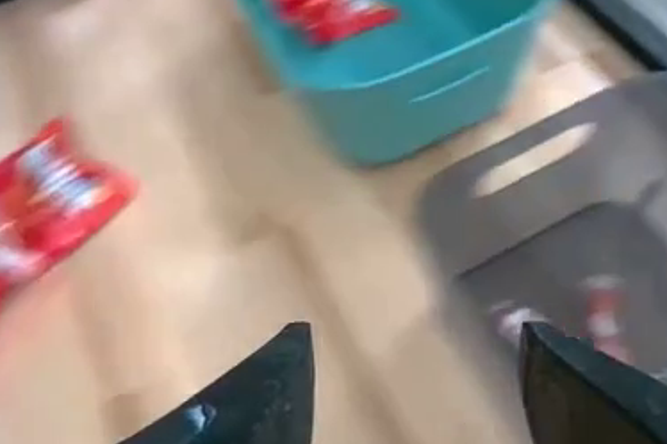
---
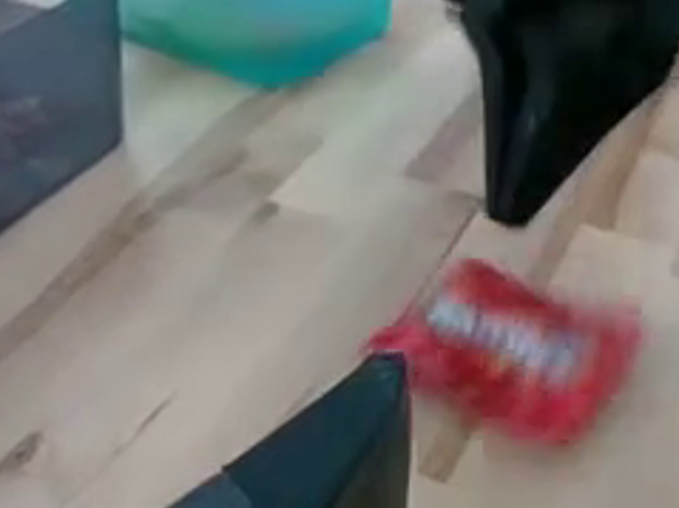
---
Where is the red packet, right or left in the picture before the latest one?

Left

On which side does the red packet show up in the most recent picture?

Right

